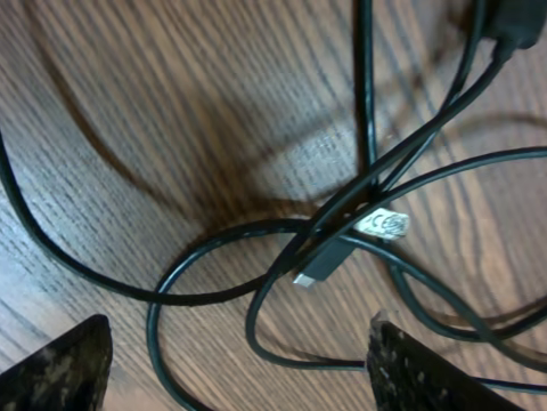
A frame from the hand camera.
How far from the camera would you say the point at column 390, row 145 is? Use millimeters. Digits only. 136
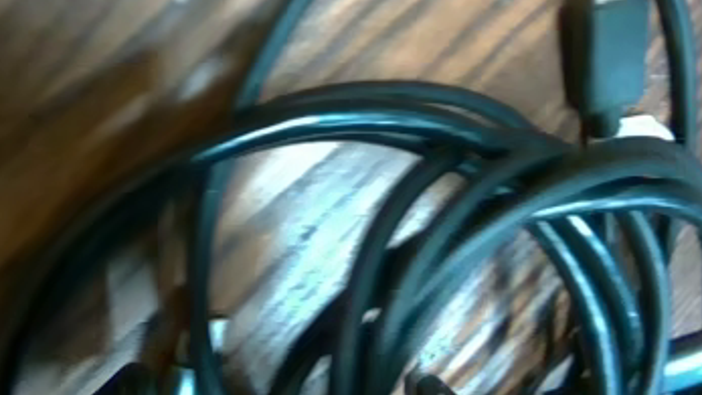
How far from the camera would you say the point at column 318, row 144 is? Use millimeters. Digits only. 108
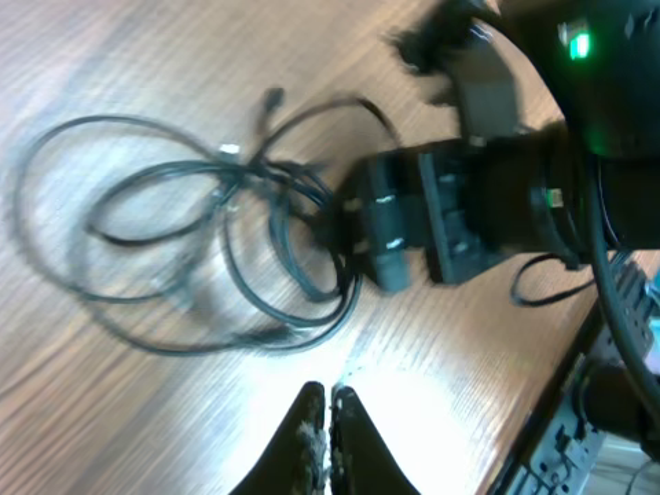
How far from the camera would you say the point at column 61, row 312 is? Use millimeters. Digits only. 288
